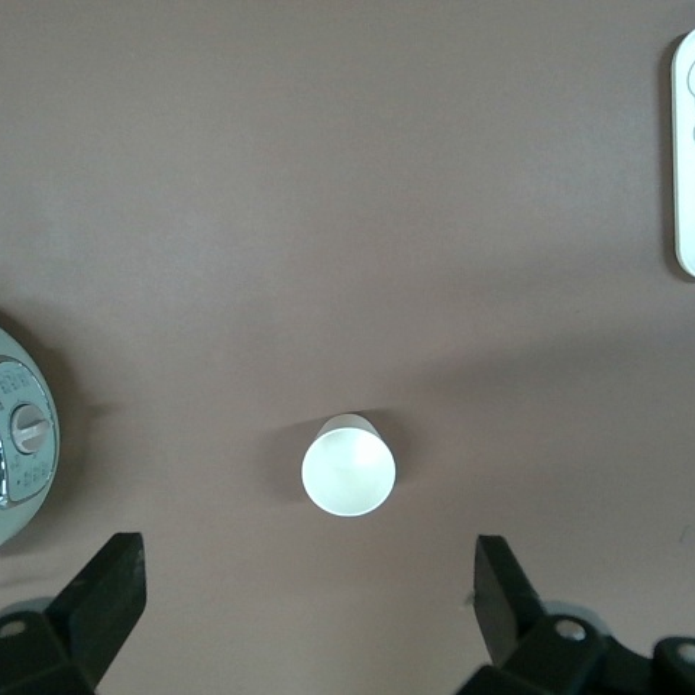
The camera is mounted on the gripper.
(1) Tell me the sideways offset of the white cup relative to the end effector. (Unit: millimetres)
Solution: 13 millimetres right
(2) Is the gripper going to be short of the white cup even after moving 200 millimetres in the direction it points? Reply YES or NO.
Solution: YES
